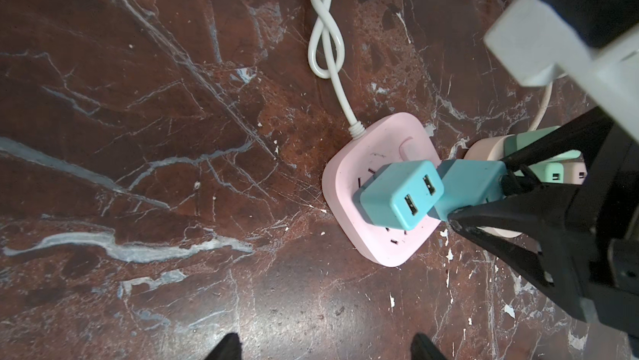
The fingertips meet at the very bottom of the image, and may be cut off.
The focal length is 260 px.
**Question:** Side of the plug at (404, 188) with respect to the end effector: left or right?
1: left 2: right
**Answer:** 2

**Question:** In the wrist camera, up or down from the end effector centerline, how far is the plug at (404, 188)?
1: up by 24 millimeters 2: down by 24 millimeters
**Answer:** 1

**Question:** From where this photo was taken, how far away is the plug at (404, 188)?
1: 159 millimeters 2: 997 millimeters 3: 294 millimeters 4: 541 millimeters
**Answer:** 1

